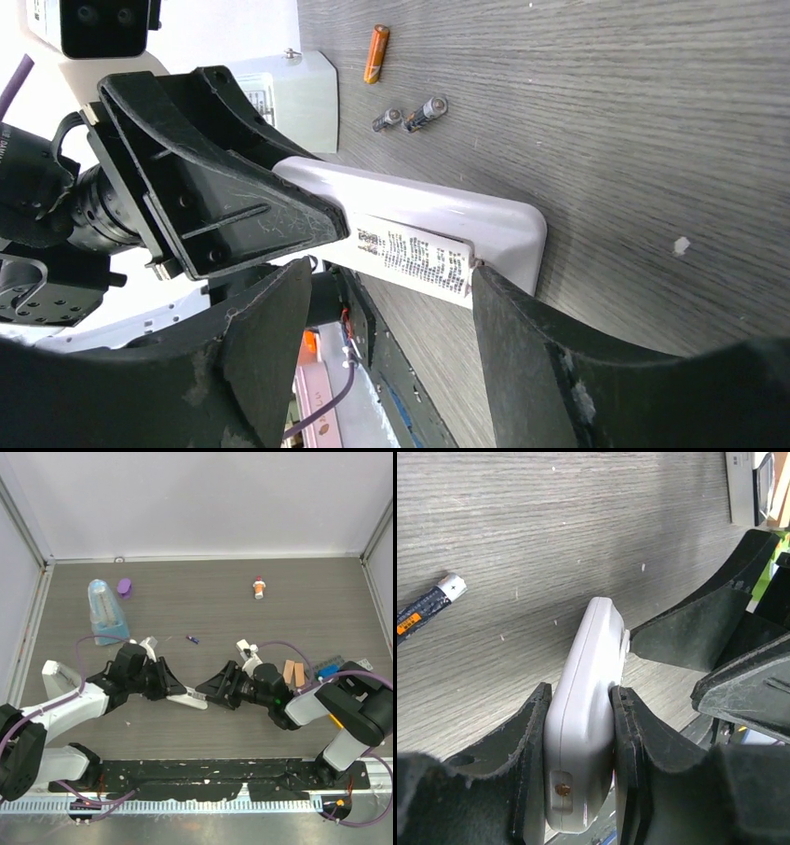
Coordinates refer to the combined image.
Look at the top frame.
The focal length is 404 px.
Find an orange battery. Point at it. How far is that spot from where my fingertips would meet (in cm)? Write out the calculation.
Where the fingertips would meet: pixel (389, 271), depth ≈ 14.9 cm
Orange battery: pixel (375, 52), depth ≈ 27.6 cm
Ahead = object depth − fingertip depth = 27.6 − 14.9 = 12.7 cm
Right of the fingertips ≈ -1.2 cm
Down from the fingertips ≈ -13.5 cm
Total distance = √(ahead² + right² + down²) = √(12.7² + (-1.2)² + (-13.5)²) = 18.6 cm
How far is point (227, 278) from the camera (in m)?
0.42
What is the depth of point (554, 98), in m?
0.14
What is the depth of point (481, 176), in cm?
18.9
